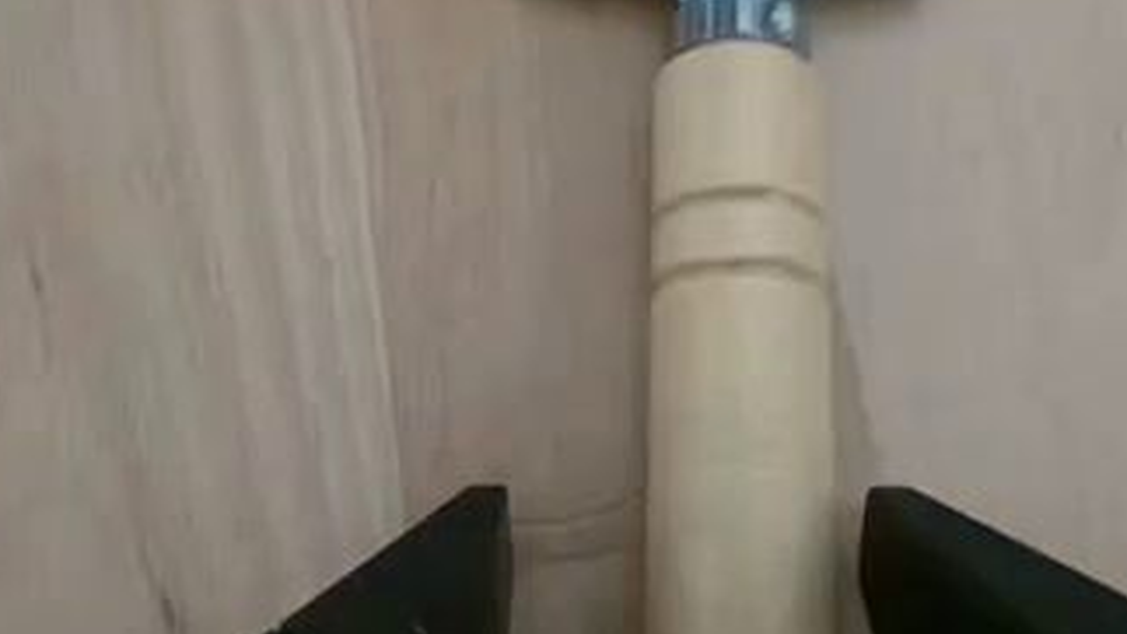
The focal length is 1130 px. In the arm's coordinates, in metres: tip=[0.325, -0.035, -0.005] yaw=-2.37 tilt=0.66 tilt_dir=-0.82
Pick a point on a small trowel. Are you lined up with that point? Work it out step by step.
Small trowel: at (733, 267)
Where the gripper would land if lowered straight down: (682, 529)
Offset right in the picture ≈ 0.005 m
Offset up in the picture ≈ 0.024 m
Picture right, in the arm's axes = (cos(yaw), sin(yaw)) = (cos(-2.37), sin(-2.37)) = (-0.717, -0.697)
Picture up, in the arm's axes = (-sin(yaw), cos(yaw)) = (0.697, -0.717)
Move = offset right · picture right + offset up · picture up = 0.005 · (-0.717, -0.697) + 0.024 · (0.697, -0.717) = (0.013, -0.021) m
Goal = tip + move = (0.325, -0.035) + (0.013, -0.021) = (0.338, -0.056) m
Distance to move = √(0.013² + (-0.021)²) = 0.025 m
Lined up (within 0.02 m)? 0.025 ≥ 0.02, so no
